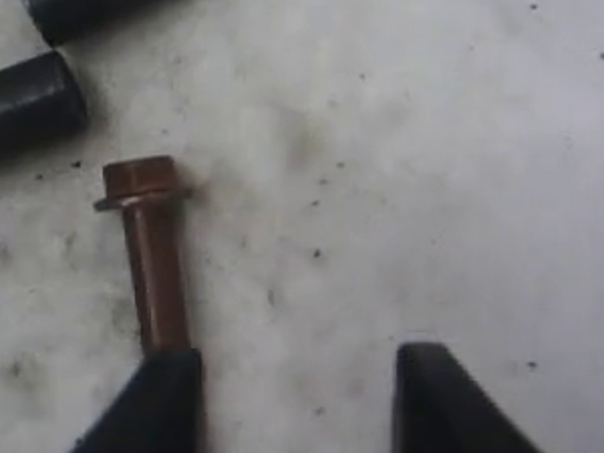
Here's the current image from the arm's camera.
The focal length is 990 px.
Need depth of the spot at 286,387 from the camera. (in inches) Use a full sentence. Measured from the camera, the spot at 286,387 is 8.2 inches away.
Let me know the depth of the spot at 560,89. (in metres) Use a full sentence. The distance between the lens and the spot at 560,89 is 0.213 metres.
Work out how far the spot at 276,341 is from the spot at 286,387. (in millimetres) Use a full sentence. The vector from the spot at 276,341 to the spot at 286,387 has a length of 10 millimetres.
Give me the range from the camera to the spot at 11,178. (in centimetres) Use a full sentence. In camera coordinates, the spot at 11,178 has a depth of 21.0 centimetres.
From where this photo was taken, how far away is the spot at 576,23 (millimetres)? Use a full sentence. Looking through the camera, the spot at 576,23 is about 214 millimetres away.
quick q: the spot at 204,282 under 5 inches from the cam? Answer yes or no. No
